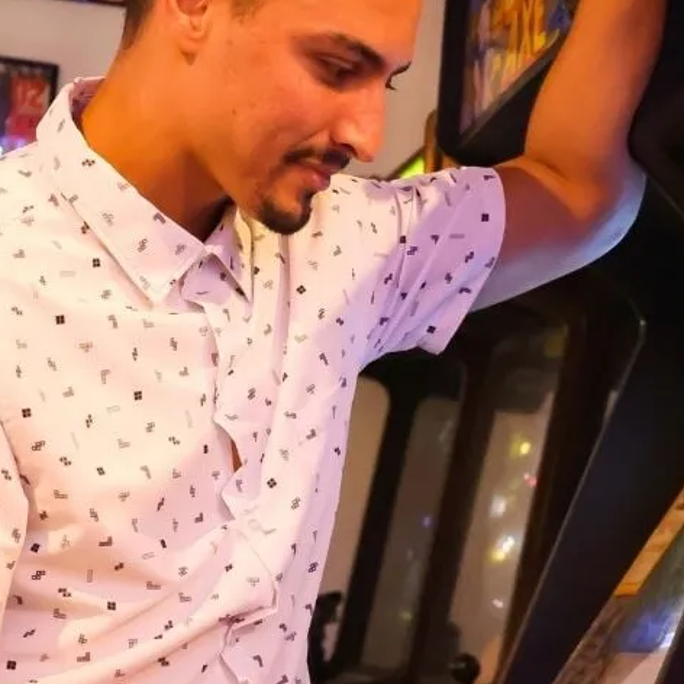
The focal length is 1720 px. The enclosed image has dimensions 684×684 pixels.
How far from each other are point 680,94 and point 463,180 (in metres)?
0.22

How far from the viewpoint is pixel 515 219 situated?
161 centimetres

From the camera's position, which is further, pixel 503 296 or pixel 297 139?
pixel 503 296

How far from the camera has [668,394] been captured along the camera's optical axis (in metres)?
1.80

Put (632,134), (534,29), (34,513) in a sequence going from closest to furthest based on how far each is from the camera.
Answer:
(34,513) < (632,134) < (534,29)

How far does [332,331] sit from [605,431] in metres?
0.43

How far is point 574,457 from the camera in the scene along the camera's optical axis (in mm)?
2250

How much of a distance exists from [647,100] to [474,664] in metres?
0.85

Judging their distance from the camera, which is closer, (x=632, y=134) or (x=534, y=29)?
(x=632, y=134)

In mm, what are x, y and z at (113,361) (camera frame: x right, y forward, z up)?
(-175, 1339, -16)

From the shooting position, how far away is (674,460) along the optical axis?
1.79 metres

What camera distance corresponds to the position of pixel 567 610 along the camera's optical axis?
1.78 m

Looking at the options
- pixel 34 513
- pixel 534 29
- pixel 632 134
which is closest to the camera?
pixel 34 513

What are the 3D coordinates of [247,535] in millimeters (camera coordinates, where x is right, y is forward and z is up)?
(-76, 1383, -156)

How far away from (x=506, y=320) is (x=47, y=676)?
4.91 ft

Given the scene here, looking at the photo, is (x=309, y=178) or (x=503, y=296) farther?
(x=503, y=296)

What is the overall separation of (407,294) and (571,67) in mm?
257

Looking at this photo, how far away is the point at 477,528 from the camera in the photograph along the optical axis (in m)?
2.73

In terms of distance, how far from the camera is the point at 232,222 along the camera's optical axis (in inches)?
59.4

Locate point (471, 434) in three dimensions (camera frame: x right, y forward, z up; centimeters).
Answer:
(21, 282, -15)

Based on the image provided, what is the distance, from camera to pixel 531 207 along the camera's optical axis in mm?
1607

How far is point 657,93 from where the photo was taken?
1.51 meters

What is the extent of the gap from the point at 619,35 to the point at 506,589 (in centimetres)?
123
